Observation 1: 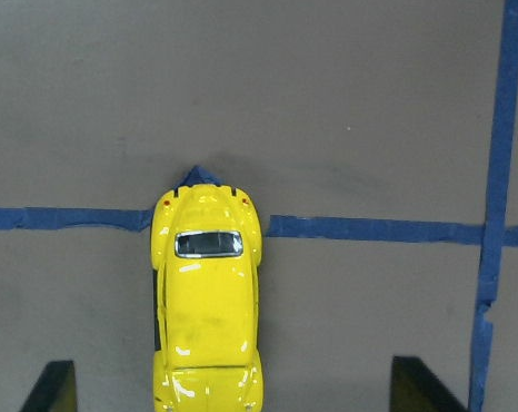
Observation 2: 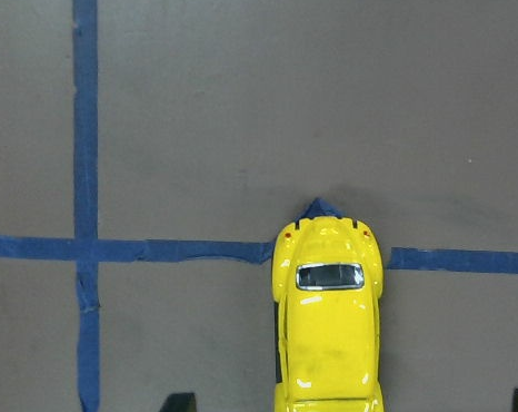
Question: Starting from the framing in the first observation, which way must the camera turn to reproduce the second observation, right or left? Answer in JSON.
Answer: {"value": "left"}

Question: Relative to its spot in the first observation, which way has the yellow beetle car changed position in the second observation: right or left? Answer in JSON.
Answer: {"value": "right"}

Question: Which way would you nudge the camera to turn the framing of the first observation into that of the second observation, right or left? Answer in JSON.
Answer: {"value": "left"}

